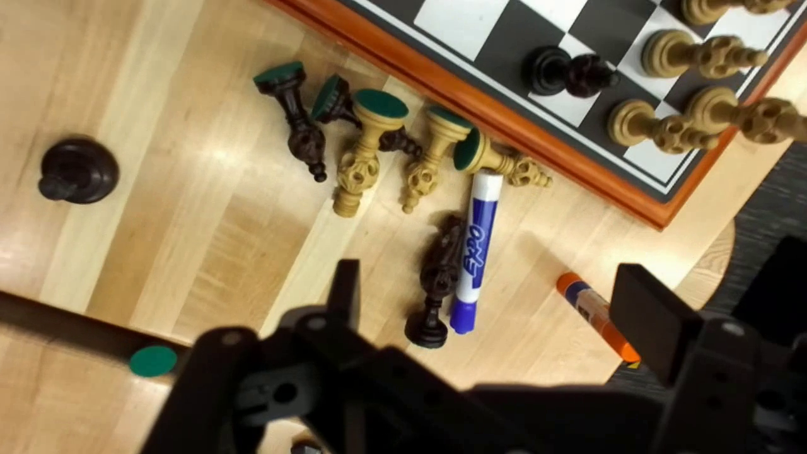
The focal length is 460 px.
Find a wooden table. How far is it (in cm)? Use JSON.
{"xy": [240, 245], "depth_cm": 29.1}
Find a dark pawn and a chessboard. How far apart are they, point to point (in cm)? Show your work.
Dark pawn: at (81, 170), depth ≈ 24.5 cm
Chessboard: at (608, 182), depth ≈ 30.2 cm
Difference across the image ≈ 30.4 cm
Depth difference = 30.2 − 24.5 = 5.7 cm
Straight-line distance = √(difference across the image² + depth difference²) = √(30.4² + 5.7²) = 30.9 cm
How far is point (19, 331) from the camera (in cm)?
28.7
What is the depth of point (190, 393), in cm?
8.8
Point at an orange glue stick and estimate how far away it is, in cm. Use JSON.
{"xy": [596, 315], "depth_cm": 30.4}
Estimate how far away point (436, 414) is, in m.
0.078
